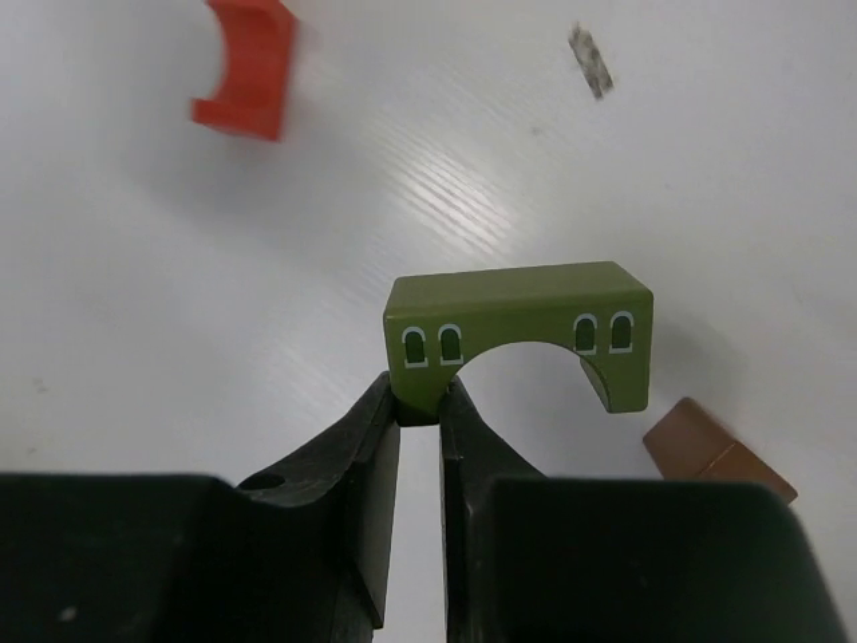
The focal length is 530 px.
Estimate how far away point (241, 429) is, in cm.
27.8
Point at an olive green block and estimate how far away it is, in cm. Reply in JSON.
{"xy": [591, 308], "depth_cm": 11.4}
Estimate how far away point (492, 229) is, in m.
0.243
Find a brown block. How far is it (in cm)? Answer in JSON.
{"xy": [688, 445], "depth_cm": 20.3}
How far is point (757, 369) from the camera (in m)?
0.230
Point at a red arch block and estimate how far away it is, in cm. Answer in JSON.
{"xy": [260, 27], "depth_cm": 23.0}
